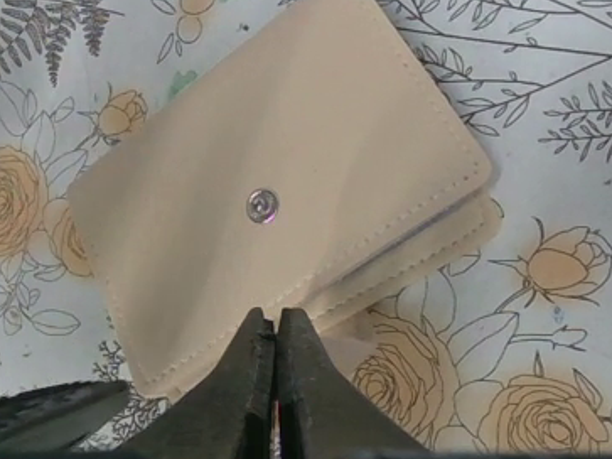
The width across the tan card holder works out to 4.1 in.
